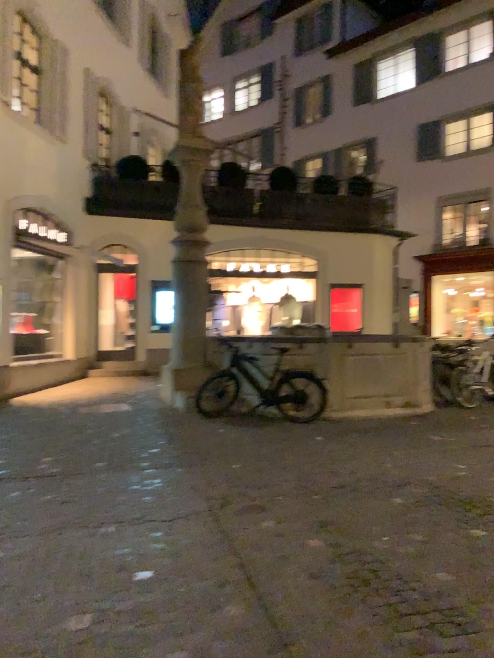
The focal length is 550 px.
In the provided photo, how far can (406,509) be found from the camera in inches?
151

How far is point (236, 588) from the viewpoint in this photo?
8.73 ft

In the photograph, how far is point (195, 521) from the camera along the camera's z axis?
3578mm

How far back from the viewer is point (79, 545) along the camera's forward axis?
3.20 metres

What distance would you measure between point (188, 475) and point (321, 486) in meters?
1.14

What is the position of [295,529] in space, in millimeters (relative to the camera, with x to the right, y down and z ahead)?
(315, 1310, 3451)

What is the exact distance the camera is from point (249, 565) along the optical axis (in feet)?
9.57

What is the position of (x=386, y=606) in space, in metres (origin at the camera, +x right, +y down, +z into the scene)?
(0.64, 1.31, 2.52)

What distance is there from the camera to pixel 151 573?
2.82m

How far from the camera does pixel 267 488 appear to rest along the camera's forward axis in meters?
4.36

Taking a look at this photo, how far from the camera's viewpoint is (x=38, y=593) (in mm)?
2619

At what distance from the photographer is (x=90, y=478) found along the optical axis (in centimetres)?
460

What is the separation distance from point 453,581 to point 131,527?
1.91m

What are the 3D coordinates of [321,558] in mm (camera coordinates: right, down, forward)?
(418, 1305, 3025)
